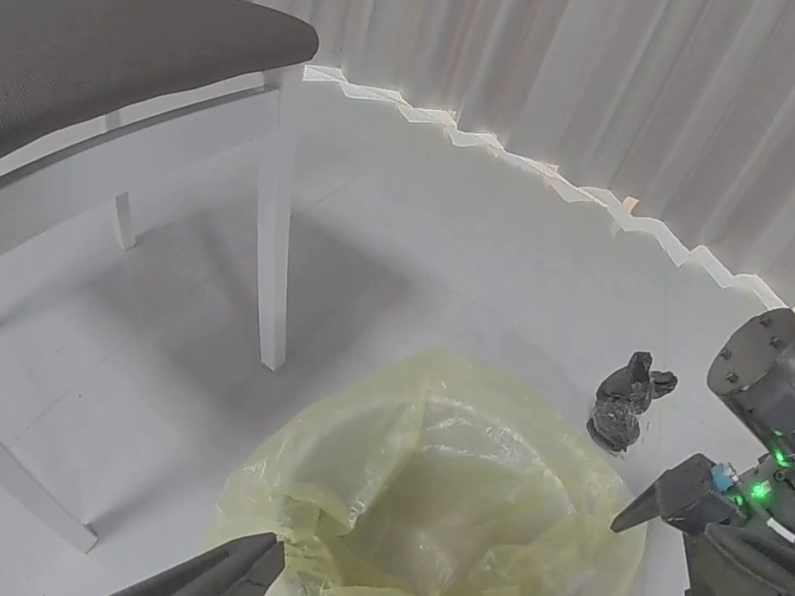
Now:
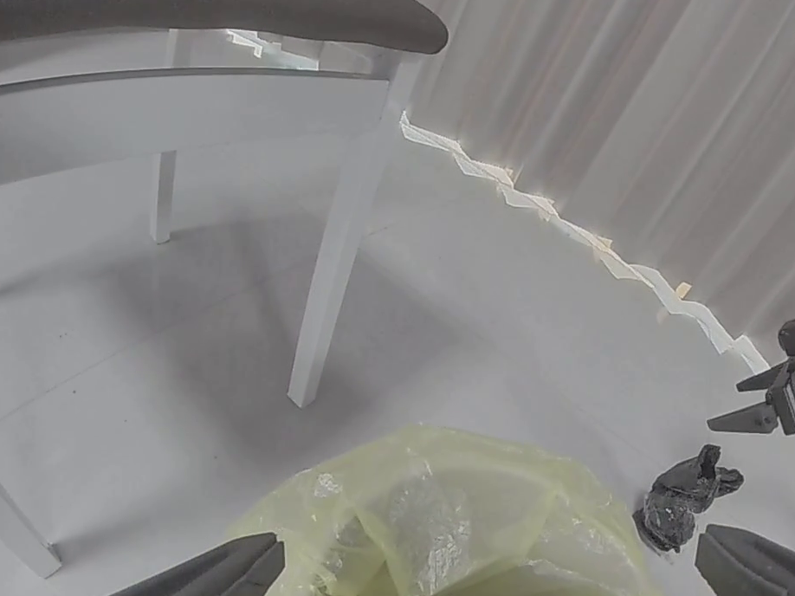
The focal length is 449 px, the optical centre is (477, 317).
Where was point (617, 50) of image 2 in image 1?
out of view
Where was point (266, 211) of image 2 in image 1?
[219, 198]
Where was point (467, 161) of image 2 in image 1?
[410, 109]
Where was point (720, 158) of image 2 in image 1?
[653, 73]
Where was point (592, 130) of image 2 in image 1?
[525, 62]
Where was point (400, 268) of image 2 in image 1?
[351, 229]
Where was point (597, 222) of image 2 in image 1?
[543, 150]
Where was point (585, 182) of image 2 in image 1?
[525, 113]
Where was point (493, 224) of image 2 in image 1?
[439, 169]
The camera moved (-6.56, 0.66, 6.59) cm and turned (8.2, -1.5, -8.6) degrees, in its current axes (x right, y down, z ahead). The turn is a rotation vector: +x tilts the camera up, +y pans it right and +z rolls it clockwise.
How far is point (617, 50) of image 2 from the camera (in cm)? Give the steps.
Same point in image 1: out of view, so can't triangulate
Estimated depth ≈ 108.9 cm
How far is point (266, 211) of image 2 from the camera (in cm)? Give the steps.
Same point in image 1: (219, 198)
Lens distortion: too large to triangulate
Estimated depth ≈ 78.3 cm
